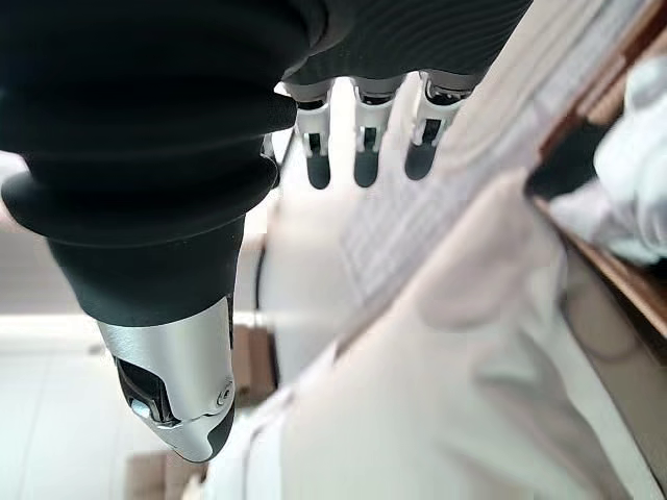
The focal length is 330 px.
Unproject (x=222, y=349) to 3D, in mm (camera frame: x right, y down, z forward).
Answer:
(-44, 38, 146)

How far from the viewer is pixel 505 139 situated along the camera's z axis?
755 mm

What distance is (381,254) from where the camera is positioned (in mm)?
1152

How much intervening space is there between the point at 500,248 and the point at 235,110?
0.480 m

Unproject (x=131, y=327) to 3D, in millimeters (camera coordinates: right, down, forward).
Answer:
(-74, 25, 129)

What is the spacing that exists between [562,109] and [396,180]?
1.653 feet

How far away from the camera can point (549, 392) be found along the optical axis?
1.259ft

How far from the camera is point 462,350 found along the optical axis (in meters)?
0.409

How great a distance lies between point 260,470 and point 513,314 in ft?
2.550

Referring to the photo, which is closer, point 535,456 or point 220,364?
point 220,364

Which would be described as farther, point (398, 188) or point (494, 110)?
point (398, 188)

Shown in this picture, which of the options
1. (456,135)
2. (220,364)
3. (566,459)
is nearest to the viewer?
(220,364)

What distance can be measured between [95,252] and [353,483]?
1.657ft

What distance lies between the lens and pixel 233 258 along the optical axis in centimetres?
13.7

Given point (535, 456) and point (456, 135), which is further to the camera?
point (456, 135)

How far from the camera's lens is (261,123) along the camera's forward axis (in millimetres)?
70

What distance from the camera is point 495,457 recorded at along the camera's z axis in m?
0.351

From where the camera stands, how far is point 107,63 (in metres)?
0.049

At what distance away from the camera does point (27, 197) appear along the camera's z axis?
6.4 cm

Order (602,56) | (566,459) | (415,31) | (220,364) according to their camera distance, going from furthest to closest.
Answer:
1. (602,56)
2. (566,459)
3. (220,364)
4. (415,31)

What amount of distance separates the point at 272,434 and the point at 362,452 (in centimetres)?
42.9

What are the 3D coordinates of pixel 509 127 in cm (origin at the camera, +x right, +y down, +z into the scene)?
(43.1, -31.4, 74.8)

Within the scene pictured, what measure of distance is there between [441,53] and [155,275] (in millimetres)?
109
